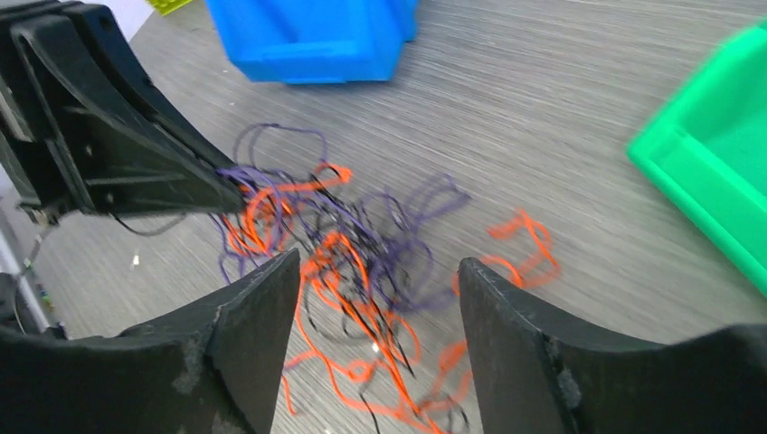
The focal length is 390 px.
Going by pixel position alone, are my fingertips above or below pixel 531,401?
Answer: above
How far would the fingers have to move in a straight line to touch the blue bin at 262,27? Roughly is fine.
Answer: ~31 centimetres
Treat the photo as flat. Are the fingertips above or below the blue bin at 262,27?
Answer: below
